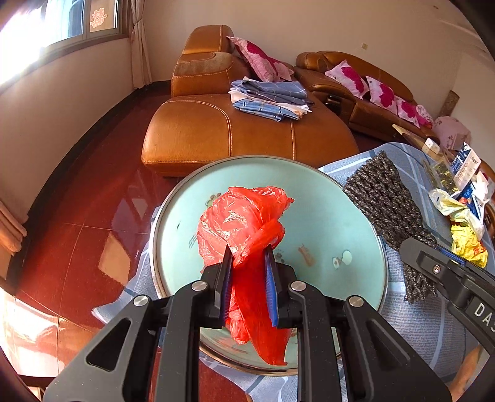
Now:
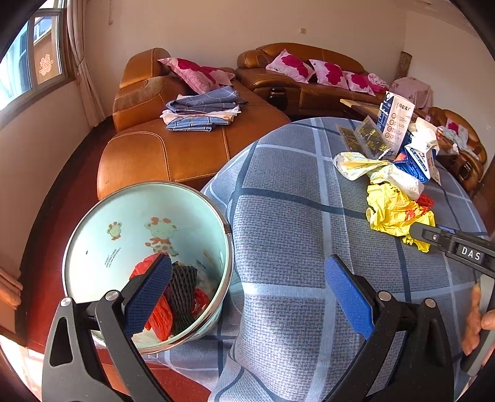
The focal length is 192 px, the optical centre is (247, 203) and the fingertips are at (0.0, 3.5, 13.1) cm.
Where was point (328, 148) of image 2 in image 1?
[420, 178]
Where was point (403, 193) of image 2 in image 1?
[475, 235]
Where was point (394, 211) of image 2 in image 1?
[468, 247]
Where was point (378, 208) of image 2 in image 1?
[462, 244]
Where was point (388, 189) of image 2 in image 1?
[468, 231]
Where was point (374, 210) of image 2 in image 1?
[459, 245]
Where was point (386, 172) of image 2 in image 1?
[465, 214]
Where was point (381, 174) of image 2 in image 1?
[463, 215]
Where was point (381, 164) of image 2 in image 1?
[463, 207]
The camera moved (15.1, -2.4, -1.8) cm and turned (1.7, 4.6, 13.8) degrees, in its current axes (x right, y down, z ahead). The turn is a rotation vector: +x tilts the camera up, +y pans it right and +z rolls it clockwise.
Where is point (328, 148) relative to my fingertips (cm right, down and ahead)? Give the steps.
Same point in image 1: (420, 178)
Lens distortion: too large to triangulate
Depth by eye ≈ 29.4 cm
Right of the camera ≈ 13.6 cm
Down from the camera ≈ -9.1 cm
From the fingertips = (right, down, depth) - fingertips = (13.6, -9.1, 29.4) - (0.0, 3.5, 13.1) = (13.6, -12.6, 16.3) cm
Is that point where the fingertips would close? no
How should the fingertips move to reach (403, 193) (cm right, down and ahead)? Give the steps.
Same point in image 1: (475, 235)
Lens distortion: too large to triangulate
Depth by eye ≈ 16.8 cm
Right of the camera ≈ 18.1 cm
Down from the camera ≈ -1.2 cm
From the fingertips = (right, down, depth) - fingertips = (18.1, -1.2, 16.8) - (0.0, 3.5, 13.1) = (18.1, -4.7, 3.7) cm
Is that point where the fingertips would close? no
